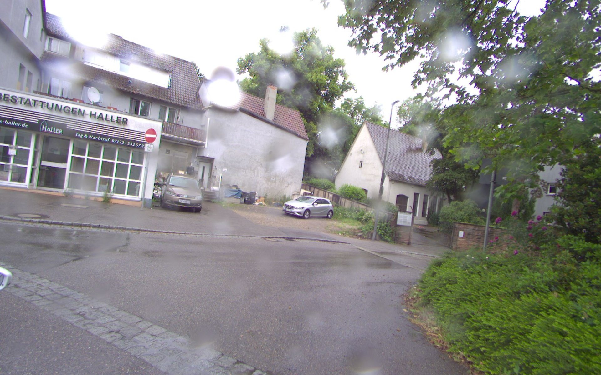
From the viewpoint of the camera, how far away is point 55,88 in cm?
2037

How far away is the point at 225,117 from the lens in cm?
2507

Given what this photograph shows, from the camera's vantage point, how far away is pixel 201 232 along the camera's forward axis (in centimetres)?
1023

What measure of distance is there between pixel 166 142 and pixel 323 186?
1411cm

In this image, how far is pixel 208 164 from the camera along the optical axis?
26.0m

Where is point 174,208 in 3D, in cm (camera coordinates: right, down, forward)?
(-642, 64, 1553)

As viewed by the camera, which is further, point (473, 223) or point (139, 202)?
point (473, 223)

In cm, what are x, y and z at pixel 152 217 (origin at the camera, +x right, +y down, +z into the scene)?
(-561, 76, 1163)

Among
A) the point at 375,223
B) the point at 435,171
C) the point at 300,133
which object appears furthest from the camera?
the point at 435,171

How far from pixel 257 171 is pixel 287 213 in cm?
771

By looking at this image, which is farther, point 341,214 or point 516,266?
point 341,214

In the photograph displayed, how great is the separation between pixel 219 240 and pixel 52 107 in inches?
365

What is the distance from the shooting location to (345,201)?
24.6m

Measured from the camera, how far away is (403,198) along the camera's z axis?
104ft

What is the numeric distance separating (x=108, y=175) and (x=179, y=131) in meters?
10.5

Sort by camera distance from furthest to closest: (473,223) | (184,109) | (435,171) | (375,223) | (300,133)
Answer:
1. (435,171)
2. (300,133)
3. (184,109)
4. (473,223)
5. (375,223)

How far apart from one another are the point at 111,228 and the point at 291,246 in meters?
5.31

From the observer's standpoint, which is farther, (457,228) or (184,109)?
(184,109)

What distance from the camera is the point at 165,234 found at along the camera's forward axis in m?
8.89

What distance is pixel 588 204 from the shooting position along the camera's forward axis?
13.2ft

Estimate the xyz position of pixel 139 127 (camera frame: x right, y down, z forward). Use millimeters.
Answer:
(-7171, -2890, 13631)

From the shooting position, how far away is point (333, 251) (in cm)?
1120

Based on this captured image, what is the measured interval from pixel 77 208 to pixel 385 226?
50.9 feet
